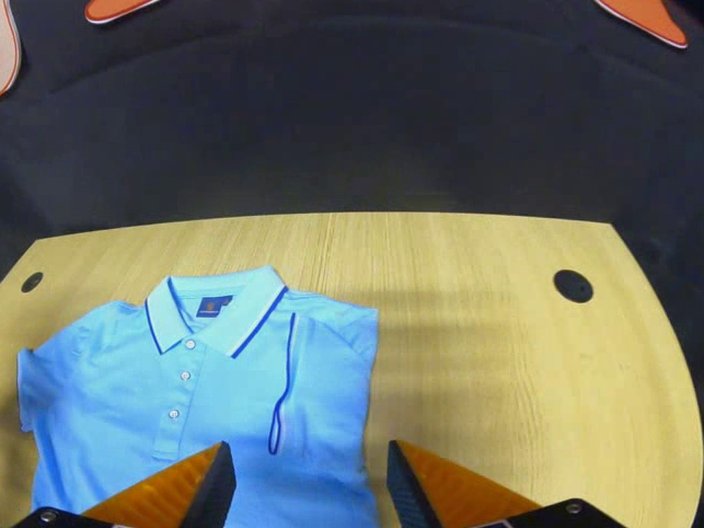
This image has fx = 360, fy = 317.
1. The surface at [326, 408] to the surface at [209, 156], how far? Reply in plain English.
A straight line from the surface at [326, 408] to the surface at [209, 156] would be 35.0 centimeters long.
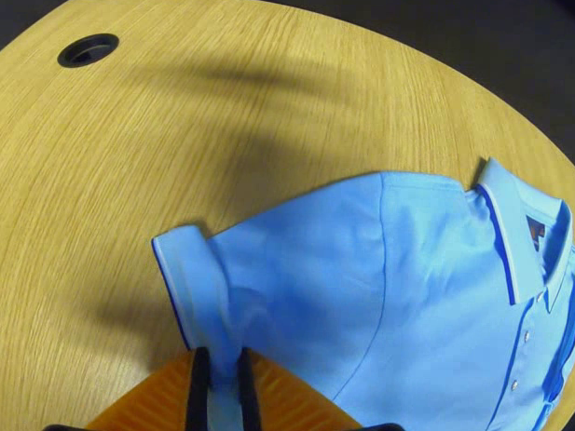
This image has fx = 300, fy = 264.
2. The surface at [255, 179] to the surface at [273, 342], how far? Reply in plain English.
A straight line from the surface at [255, 179] to the surface at [273, 342] would be 10.2 centimeters long.
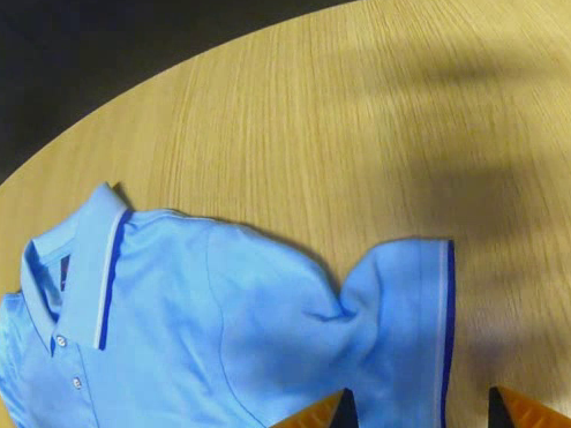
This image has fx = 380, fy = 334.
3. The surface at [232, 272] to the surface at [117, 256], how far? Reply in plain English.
A straight line from the surface at [232, 272] to the surface at [117, 256] would be 10.2 centimeters long.
